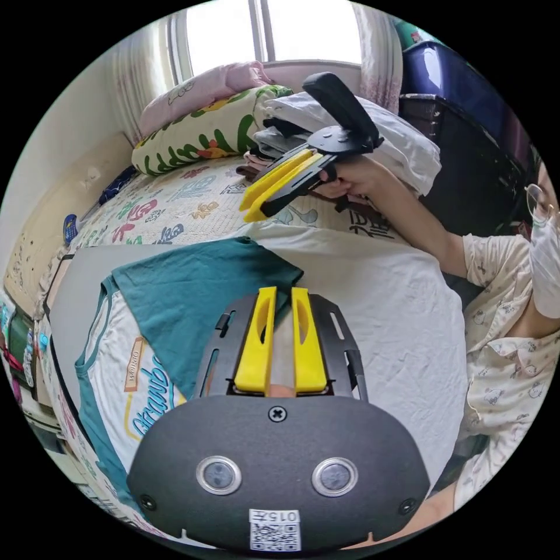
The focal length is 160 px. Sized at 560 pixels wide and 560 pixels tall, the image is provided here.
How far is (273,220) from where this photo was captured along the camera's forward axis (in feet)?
1.699

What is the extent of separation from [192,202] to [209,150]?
0.732 m

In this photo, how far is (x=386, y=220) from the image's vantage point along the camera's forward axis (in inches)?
19.77

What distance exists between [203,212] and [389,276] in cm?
71.9

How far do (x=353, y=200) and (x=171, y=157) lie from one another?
161.0cm

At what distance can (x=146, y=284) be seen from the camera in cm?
42.0

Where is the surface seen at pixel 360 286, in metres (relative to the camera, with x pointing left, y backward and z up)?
(-0.189, -0.370, 0.000)

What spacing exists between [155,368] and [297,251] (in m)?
0.482

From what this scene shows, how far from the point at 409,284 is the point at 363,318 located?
0.577 ft

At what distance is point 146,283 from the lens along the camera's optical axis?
42.1 cm

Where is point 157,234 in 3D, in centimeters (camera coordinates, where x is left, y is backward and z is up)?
(54.9, -58.2, 22.6)

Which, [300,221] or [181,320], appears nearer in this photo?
[181,320]

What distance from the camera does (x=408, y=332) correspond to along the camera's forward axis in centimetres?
30.0

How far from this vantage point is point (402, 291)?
35.0cm

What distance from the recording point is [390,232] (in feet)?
1.535

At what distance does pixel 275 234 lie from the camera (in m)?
0.489

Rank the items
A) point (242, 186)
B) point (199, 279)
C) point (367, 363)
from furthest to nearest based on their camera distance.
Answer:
point (242, 186)
point (199, 279)
point (367, 363)

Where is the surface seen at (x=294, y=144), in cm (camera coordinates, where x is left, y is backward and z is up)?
(-5.1, -50.0, 54.9)

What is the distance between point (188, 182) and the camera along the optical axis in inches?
33.75

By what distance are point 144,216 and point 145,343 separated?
82.1cm

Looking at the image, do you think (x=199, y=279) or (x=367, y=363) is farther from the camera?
(x=199, y=279)

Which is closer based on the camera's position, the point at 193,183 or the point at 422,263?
the point at 422,263

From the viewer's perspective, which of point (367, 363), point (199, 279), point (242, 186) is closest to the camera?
point (367, 363)
